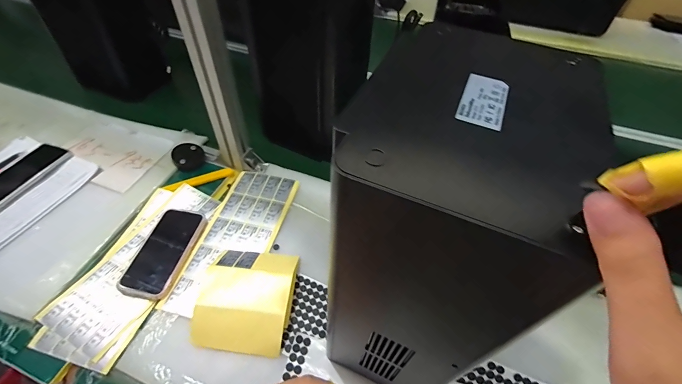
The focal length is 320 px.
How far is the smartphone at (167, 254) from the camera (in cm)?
51.1
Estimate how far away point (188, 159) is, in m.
0.63
